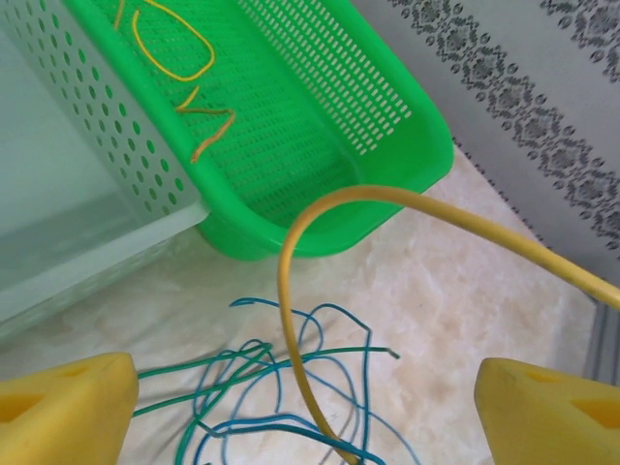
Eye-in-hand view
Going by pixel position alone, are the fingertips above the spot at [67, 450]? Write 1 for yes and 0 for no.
1.
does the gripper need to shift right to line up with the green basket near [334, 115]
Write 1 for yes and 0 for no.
1
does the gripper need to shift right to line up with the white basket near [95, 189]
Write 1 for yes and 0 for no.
0
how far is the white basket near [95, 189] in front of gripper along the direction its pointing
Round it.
About 18 centimetres, forward only.
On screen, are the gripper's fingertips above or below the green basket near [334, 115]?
The gripper's fingertips appear below the green basket near [334, 115] in the photo.
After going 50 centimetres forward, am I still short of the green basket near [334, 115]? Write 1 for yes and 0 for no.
0
